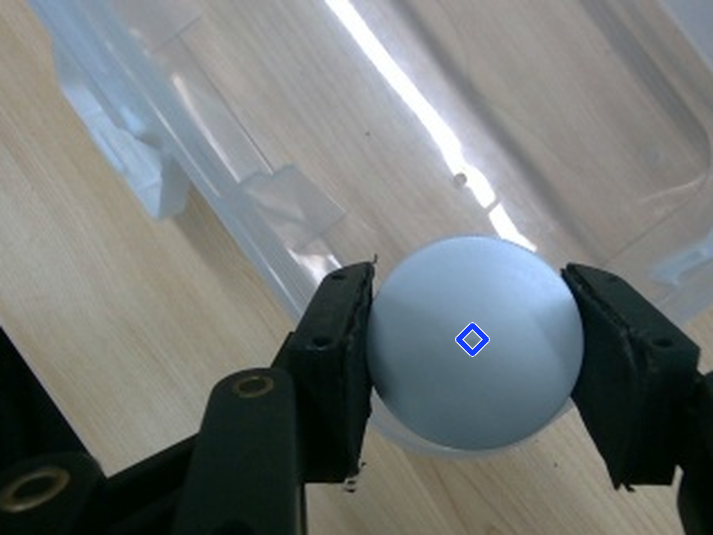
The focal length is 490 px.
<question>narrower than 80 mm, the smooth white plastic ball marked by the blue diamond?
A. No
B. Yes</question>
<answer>B</answer>
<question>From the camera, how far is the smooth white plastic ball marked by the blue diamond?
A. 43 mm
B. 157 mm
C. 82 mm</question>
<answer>C</answer>
